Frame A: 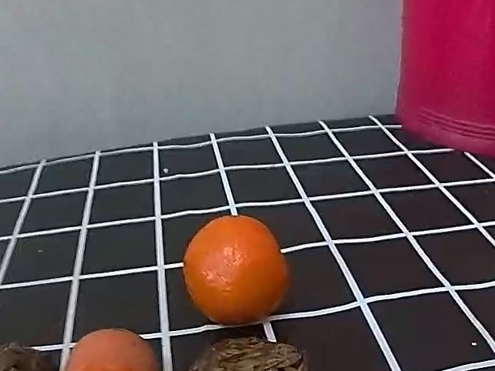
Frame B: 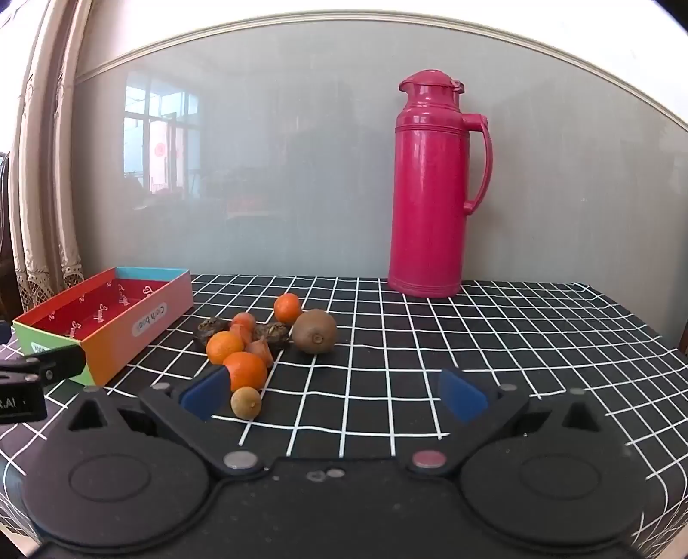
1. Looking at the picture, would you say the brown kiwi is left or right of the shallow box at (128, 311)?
right
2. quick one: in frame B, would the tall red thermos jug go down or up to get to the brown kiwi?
down
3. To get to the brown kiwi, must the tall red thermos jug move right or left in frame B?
left
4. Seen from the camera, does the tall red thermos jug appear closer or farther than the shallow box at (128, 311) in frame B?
farther
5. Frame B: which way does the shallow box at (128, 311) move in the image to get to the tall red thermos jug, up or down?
up
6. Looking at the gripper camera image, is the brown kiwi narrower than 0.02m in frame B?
nope
